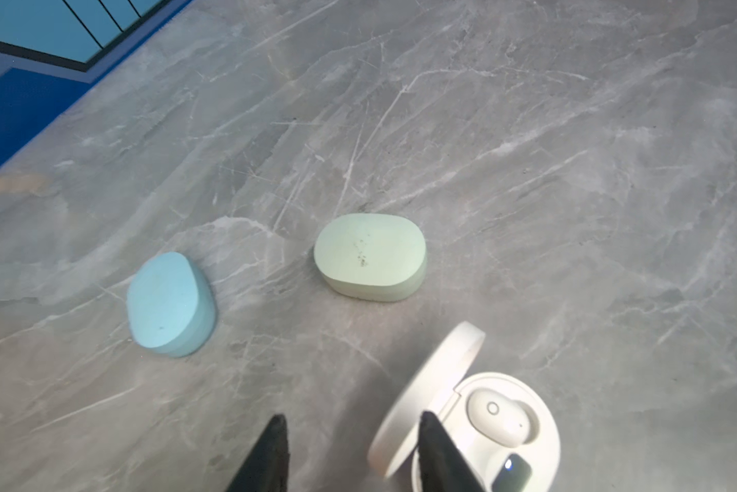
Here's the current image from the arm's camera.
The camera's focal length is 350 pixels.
How far do the fingertips need to slide left or right to match up with the pale blue case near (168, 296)? A rough figure will do.
Left: 104 millimeters
Where's the lid near (429, 390) relative to the claw, left or right?
Right
sideways move needed to align with the seated earbud? A rough figure will do.
Right: 52 millimeters
What is the depth gap between the gripper fingertips and the pale blue case, along the approach direction only? A rough figure will do.
95 millimeters
how far do the fingers have to go forward to get to the lid near (429, 390)
A rough figure will do.
23 millimeters
How far forward until the jaws are level with the seated earbud? A rough figure will do.
23 millimeters
